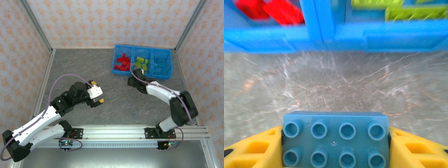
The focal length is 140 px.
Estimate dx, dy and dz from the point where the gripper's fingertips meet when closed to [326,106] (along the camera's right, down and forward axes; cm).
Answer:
(-1.4, -0.5, 8.1)

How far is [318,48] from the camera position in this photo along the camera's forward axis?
0.15 m

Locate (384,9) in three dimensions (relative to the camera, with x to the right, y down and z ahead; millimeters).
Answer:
(62, -96, 178)

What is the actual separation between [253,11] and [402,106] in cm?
23.5

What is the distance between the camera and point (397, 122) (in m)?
0.16

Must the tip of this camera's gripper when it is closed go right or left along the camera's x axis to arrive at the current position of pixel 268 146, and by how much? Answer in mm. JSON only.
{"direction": "left", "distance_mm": 35}

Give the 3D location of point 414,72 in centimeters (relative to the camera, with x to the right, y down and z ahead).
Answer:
(9.3, -1.3, 16.4)

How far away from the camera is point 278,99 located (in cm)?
18.8

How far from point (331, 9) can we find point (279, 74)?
12.2 centimetres

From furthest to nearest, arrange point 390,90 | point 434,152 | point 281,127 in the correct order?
point 390,90 → point 281,127 → point 434,152

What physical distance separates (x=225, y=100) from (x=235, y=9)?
13.0 cm

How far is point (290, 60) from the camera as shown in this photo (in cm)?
19.6

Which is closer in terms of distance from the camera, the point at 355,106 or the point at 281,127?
the point at 281,127

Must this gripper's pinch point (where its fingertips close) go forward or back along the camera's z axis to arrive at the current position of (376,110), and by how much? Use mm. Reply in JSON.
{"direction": "forward", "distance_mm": 70}

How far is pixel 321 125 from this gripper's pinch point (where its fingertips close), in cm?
1.7

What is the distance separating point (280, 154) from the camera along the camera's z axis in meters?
0.08

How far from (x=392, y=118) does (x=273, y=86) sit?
16.2 centimetres

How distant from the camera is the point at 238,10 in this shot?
18.9 cm

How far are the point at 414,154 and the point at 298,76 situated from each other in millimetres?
161

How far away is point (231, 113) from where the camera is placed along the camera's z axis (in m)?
0.20

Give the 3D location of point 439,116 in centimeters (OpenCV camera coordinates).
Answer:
(11.4, 3.7, 15.1)

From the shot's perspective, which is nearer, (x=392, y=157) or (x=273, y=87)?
(x=392, y=157)

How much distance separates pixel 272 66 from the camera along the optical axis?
0.652 feet

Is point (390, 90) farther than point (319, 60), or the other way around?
point (319, 60)

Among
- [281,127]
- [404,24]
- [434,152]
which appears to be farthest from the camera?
[404,24]

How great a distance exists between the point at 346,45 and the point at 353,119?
8.5 cm

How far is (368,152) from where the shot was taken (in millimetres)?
79
